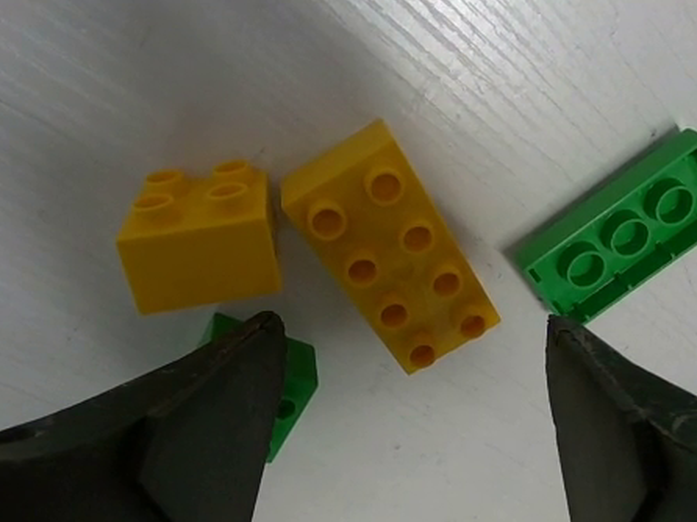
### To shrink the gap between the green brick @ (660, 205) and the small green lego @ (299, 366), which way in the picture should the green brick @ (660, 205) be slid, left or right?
left

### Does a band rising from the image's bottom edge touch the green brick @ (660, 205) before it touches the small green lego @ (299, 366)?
no

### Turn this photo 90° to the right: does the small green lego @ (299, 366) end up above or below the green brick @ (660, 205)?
above

